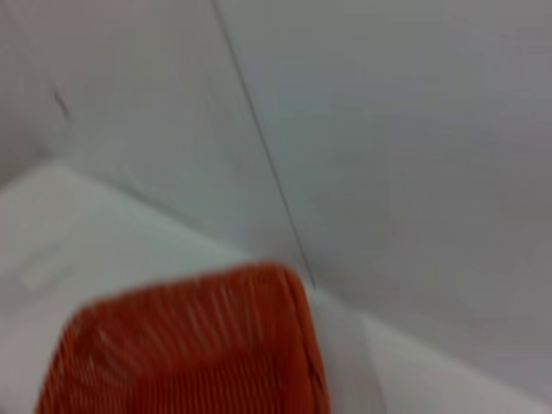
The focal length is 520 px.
distant one of point (x=519, y=258), point (x=467, y=71): point (x=519, y=258)
farther from lens, point (x=221, y=379) or point (x=462, y=65): point (x=221, y=379)
lens-to-point (x=503, y=227) distance (centimeters): 29.0
